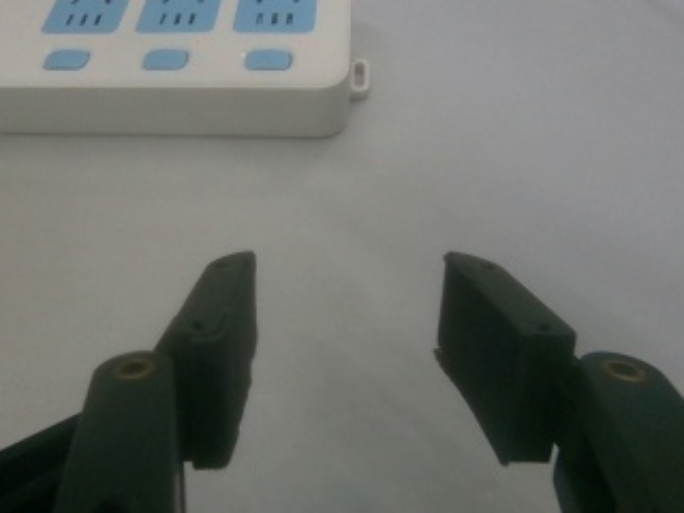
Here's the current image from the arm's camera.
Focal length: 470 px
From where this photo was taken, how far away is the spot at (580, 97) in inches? The camera depth at the spot at (580, 97) is 9 inches.
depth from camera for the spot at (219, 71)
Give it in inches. In this image, the depth of the spot at (219, 71) is roughly 7 inches.
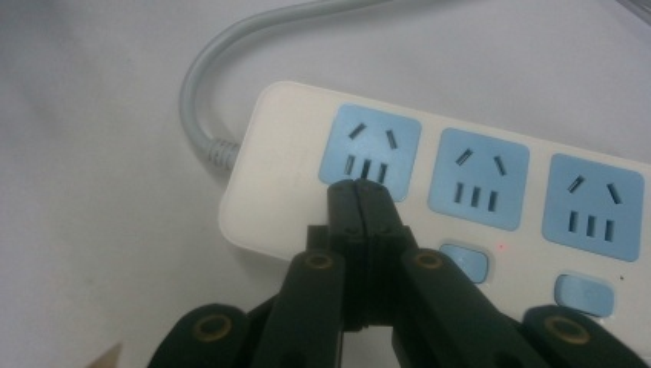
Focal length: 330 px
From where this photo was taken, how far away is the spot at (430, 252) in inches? The camera depth at the spot at (430, 252) is 3 inches.
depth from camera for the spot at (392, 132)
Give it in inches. In this image, the depth of the spot at (392, 132) is roughly 5 inches.
